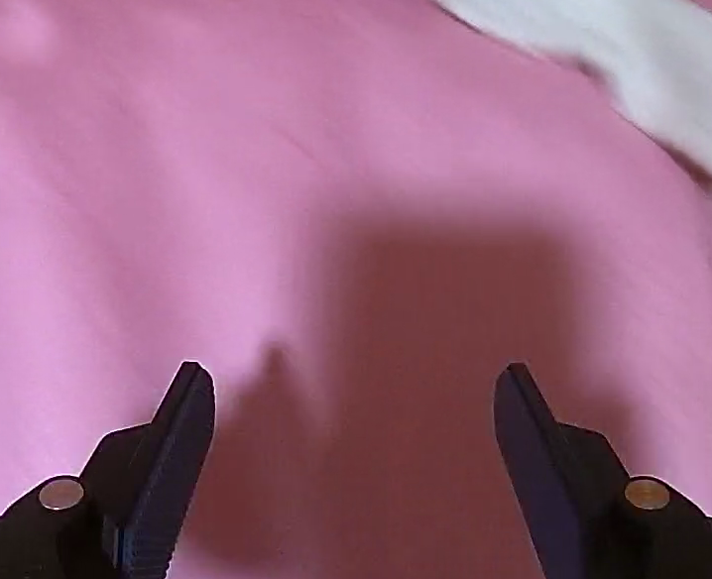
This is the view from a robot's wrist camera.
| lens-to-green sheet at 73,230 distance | No green sheet in this image. |
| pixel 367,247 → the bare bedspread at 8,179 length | 114 millimeters. |
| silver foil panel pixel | Not in view. |
